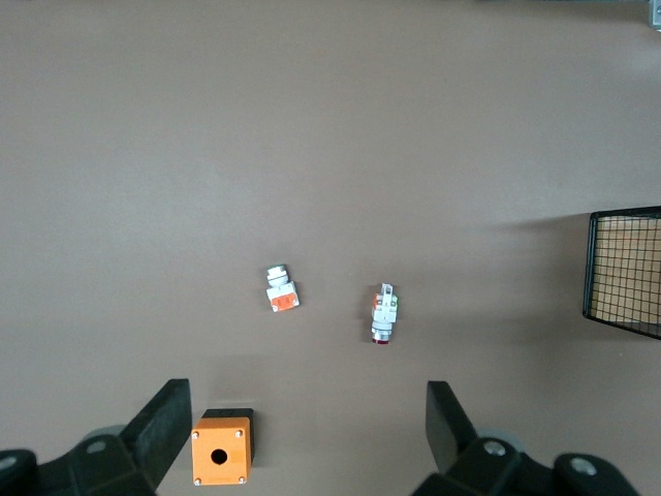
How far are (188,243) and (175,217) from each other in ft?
0.137

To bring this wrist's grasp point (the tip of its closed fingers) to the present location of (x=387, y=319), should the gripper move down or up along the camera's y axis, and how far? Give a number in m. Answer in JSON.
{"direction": "down", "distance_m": 0.031}

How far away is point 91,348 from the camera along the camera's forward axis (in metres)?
0.580

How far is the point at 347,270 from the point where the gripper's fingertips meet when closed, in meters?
0.424

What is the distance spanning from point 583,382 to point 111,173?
2.506 ft

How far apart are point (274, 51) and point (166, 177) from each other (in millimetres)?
237

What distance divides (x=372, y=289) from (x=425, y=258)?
9.0 cm

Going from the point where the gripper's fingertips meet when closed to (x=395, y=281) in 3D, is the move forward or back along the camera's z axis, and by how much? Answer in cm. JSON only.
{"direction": "forward", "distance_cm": 42.4}

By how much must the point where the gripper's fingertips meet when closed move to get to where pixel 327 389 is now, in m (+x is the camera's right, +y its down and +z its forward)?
(0.002, 0.140, 0.428)

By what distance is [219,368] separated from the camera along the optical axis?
23.09 inches

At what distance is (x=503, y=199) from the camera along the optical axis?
58.7 cm

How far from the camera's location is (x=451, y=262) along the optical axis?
589mm

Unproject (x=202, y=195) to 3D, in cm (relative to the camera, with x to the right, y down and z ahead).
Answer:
(-18.8, -8.1, 57.5)

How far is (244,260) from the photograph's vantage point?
580mm

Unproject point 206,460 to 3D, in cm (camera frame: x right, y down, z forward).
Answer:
(-17.1, 27.8, 53.1)

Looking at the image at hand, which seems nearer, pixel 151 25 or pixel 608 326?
pixel 151 25

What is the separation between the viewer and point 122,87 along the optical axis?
56.5cm

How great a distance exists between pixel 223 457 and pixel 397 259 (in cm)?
36.3

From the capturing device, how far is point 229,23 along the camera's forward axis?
0.565 m

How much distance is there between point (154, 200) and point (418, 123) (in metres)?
0.397

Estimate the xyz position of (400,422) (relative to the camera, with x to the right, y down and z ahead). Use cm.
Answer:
(9.9, 25.4, 59.7)

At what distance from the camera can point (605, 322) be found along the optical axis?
0.557 metres

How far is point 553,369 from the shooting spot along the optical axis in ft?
1.966
